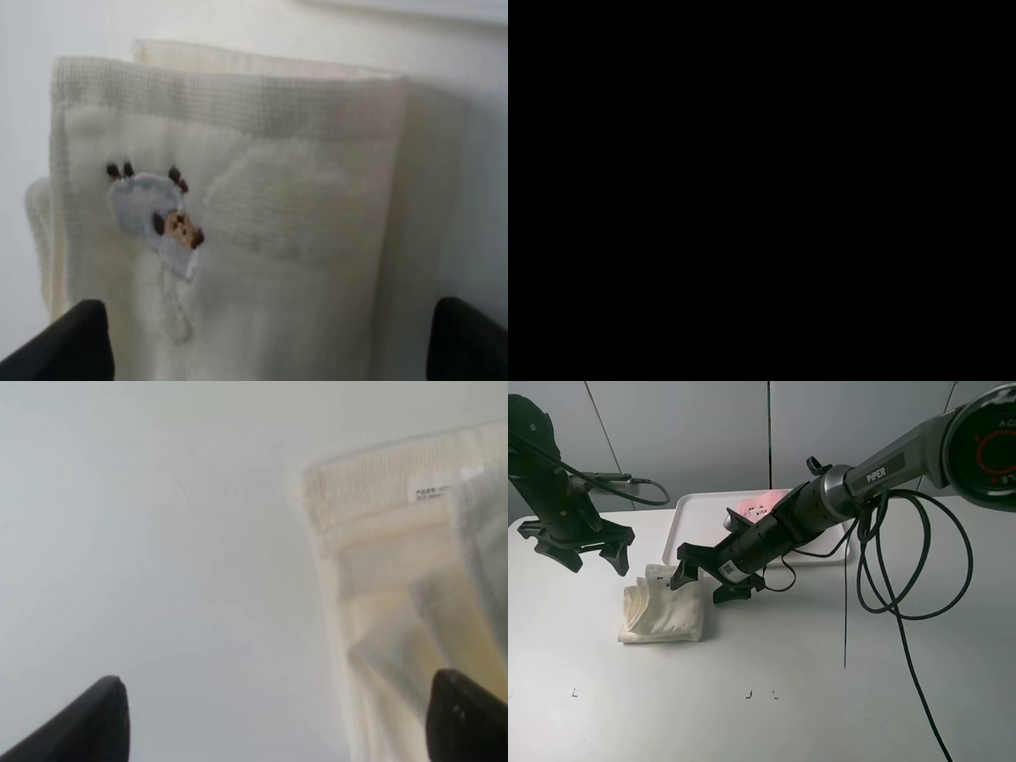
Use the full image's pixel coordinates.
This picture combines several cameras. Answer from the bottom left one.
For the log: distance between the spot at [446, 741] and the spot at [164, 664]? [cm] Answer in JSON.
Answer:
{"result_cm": 14.0}
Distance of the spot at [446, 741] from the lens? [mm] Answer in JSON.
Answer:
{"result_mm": 98}
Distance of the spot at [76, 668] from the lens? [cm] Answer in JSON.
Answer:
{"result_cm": 21.6}
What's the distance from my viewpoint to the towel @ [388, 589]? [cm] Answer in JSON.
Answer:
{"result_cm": 19.8}
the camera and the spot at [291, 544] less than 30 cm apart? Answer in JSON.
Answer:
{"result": true}
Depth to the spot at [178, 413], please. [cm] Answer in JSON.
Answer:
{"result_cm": 18.4}
